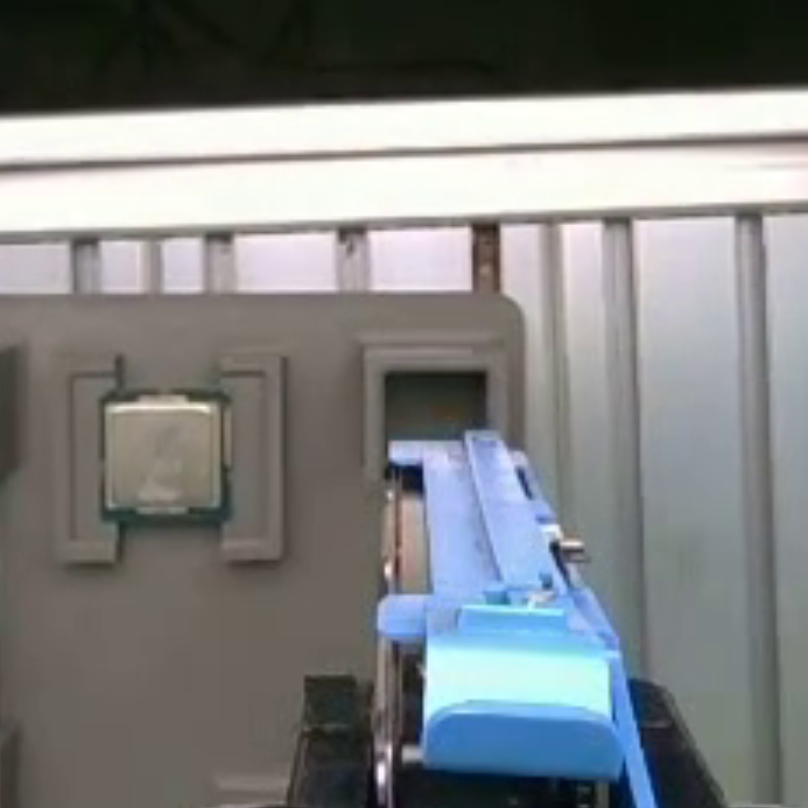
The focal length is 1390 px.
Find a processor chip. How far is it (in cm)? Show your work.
Pixel: (162, 435)
Edge pixels: (164, 393), (164, 519)
Span in pixels = 519 - 393 = 126 px
Physical span: about 3.6 cm
Depth = focal length * physical span / span in pixels = 1390 * 3.6 / 126 = 39.7 cm
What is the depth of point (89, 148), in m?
0.414
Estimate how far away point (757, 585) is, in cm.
41.9
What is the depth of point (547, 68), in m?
1.260
